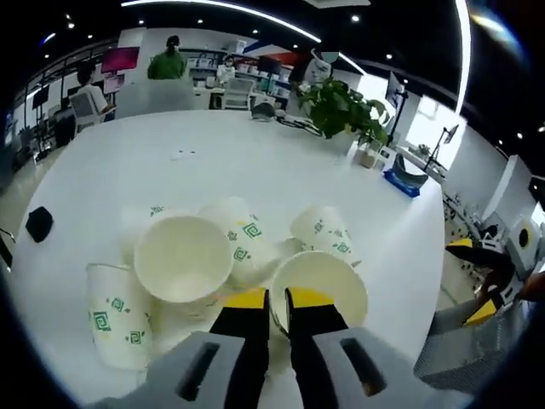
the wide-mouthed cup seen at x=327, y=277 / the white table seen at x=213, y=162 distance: 35cm
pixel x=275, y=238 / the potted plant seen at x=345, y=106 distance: 53cm
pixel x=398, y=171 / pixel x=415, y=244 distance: 37cm
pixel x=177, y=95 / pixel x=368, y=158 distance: 97cm
